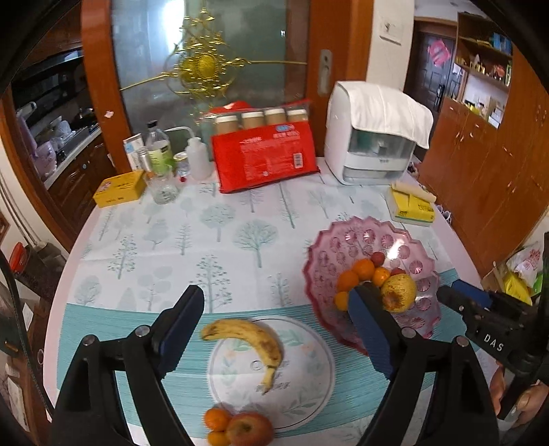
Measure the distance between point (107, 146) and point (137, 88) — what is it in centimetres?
27.0

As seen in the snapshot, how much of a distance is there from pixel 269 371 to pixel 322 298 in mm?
142

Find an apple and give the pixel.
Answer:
(248, 426)

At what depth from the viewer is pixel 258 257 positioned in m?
0.424

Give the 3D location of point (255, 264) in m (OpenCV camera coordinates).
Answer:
(-0.035, 0.063, 0.415)

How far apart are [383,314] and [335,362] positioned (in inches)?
10.88

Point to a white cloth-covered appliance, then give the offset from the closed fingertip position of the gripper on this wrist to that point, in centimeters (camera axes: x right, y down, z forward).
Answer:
(370,137), offset (25.6, -28.6, 34.2)

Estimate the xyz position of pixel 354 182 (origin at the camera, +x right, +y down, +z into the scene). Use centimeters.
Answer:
(24.3, -15.0, 58.7)

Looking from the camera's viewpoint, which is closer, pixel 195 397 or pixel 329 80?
pixel 195 397

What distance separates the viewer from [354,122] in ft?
1.334

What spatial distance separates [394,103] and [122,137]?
851 millimetres

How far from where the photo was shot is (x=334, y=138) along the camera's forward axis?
533mm

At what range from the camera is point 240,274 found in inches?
15.65

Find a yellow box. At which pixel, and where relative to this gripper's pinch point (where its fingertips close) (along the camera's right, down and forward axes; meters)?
(120, 189), offset (-0.466, -0.167, 0.380)

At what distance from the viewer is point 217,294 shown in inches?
14.54

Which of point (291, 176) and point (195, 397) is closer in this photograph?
point (195, 397)

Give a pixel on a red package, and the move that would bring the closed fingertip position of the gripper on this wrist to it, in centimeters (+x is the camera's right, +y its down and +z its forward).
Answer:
[264, 154], offset (-2.2, -23.4, 38.3)

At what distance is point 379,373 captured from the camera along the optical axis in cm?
26.6

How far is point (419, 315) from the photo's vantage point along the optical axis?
29.2 centimetres

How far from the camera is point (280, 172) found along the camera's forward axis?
554 mm

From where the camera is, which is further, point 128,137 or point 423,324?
point 128,137

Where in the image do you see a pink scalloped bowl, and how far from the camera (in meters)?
[343,233], 0.401 meters

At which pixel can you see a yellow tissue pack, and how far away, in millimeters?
[411, 205], 464 millimeters
